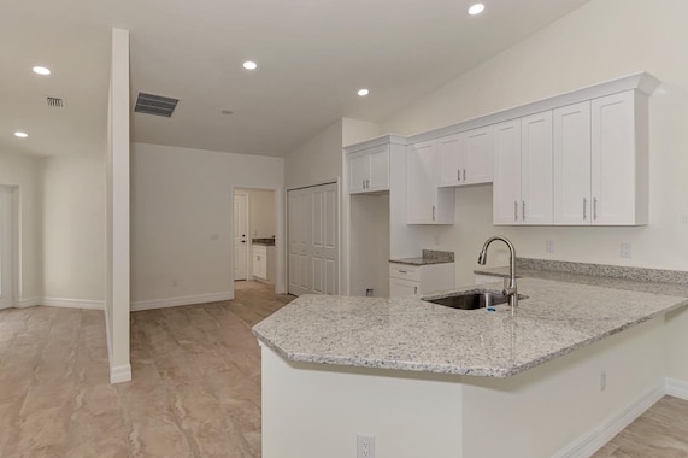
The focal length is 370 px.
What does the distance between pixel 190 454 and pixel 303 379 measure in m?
1.15

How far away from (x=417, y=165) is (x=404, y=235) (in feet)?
3.00

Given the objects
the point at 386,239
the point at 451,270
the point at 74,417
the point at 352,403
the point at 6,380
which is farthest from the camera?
the point at 386,239

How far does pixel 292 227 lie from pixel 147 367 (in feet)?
12.0

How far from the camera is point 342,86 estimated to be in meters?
4.40

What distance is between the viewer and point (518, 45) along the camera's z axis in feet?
12.7

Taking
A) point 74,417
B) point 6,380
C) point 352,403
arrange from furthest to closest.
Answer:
point 6,380, point 74,417, point 352,403

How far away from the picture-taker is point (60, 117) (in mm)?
4589

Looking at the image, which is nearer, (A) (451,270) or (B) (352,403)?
(B) (352,403)

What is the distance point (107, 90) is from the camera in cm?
402

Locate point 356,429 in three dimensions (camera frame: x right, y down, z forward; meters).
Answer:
(0.05, 0.81, 1.51)

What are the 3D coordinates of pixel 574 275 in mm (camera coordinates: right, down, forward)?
(2090, 418, 3402)

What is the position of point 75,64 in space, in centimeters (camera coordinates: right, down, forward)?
(-253, -155, 340)

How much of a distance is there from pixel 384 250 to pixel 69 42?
14.2 feet

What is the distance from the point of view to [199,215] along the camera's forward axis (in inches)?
244

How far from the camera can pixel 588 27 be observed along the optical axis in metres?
3.34

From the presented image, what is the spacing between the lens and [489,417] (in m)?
1.55

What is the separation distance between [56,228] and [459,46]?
651 cm

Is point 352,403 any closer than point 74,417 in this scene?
Yes

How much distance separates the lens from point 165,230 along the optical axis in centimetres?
592

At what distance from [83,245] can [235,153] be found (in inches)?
111

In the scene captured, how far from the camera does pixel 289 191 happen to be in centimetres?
683
